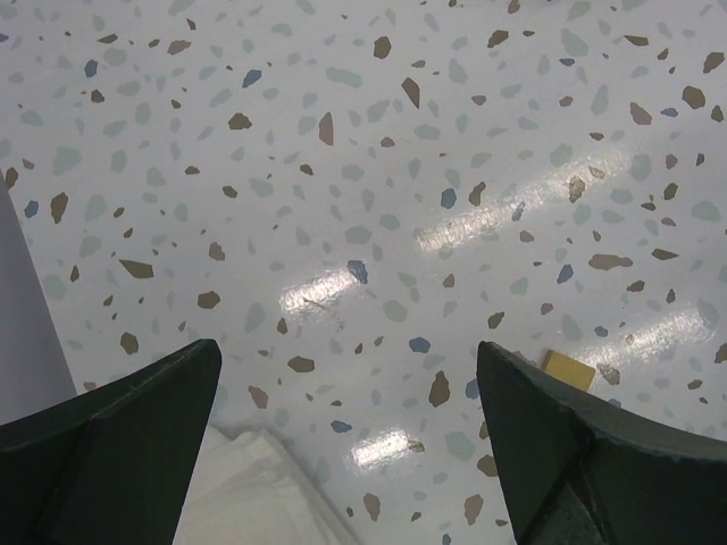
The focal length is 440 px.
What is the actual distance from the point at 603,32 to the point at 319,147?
9.36 inches

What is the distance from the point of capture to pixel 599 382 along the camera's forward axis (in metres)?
0.322

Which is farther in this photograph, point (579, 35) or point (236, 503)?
point (579, 35)

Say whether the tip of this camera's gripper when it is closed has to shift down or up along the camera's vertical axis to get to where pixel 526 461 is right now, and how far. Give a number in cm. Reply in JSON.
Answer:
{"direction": "down", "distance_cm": 1.9}

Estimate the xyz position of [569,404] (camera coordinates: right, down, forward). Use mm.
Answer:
(41, 26, 90)

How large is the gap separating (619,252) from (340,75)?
257 mm

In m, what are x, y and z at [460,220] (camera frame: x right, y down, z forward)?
(0.069, -0.042, 0.340)

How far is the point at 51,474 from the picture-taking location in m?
0.069

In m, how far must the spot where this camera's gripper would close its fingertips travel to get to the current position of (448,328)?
0.199

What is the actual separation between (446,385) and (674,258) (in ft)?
0.630

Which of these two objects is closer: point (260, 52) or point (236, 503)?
point (236, 503)

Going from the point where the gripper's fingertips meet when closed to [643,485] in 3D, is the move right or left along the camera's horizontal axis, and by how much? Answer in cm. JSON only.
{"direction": "right", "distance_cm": 4.6}

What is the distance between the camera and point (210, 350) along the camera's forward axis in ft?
0.460

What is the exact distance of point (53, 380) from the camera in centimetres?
37.2

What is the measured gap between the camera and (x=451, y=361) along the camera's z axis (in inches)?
13.14

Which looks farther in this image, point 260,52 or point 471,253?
point 260,52

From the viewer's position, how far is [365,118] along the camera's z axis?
1.159 feet

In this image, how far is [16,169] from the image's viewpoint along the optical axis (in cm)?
38.1

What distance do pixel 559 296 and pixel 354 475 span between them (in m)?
0.204

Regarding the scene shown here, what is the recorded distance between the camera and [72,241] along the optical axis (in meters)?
0.371

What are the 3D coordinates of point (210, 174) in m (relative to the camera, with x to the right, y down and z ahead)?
(-0.132, -0.084, 0.363)

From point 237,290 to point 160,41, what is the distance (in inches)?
8.89

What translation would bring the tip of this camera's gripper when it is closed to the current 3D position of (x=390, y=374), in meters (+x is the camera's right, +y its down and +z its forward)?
(0.023, 0.050, 0.189)

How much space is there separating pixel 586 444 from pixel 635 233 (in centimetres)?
30.4

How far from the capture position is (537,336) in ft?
1.078
